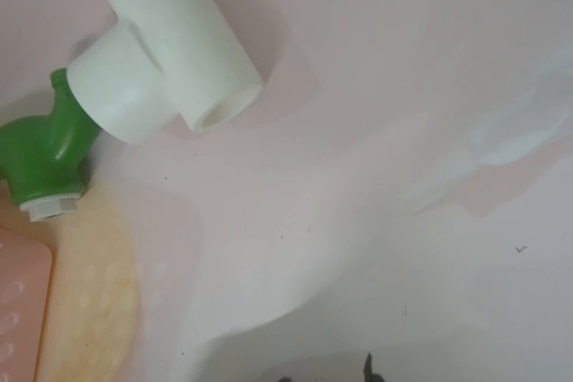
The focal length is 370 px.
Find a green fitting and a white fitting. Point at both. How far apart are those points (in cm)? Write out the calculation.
Green fitting: at (33, 153), depth ≈ 16.1 cm
White fitting: at (168, 64), depth ≈ 13.3 cm
Difference in the image plane ≈ 7.6 cm
Depth difference = 16.1 − 13.3 = 2.8 cm
Distance = √(difference in the image plane² + depth difference²) = √(7.6² + 2.8²) = 8.1 cm
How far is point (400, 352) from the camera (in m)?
0.169
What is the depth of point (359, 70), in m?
0.161
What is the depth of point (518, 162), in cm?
15.5
